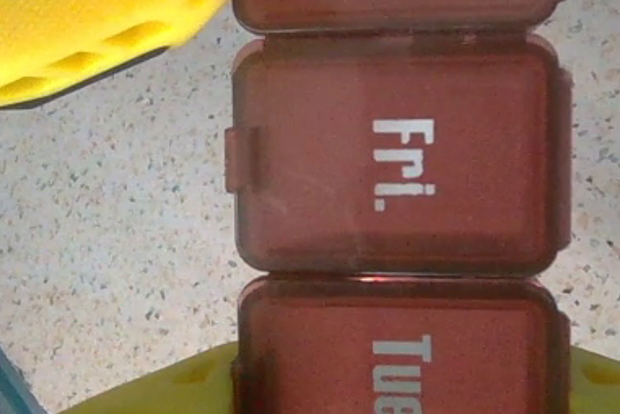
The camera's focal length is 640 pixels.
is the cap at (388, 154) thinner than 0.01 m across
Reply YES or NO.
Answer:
NO
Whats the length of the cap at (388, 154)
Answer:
0.040 m
